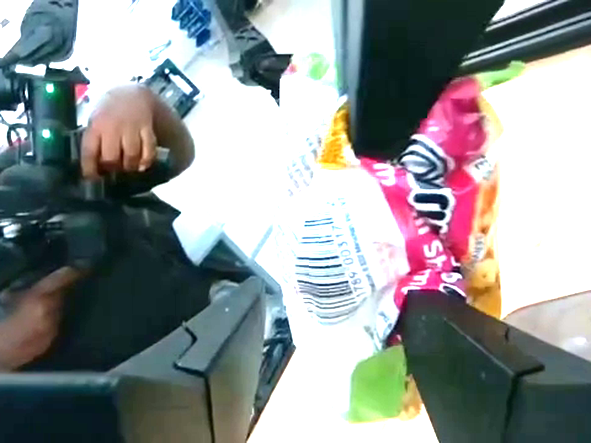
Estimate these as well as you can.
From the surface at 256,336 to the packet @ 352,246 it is 3.0 cm.
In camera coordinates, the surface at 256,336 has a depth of 9.0 cm.
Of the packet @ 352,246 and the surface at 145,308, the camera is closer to the packet @ 352,246.
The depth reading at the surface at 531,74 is 37.4 cm.
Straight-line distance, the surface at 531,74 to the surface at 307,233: 38.4 cm.
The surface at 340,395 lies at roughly 10.5 cm from the camera.
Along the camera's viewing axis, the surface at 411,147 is 9.3 cm out.
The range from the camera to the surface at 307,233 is 9.2 cm.
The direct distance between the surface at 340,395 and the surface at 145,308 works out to 66.3 cm.
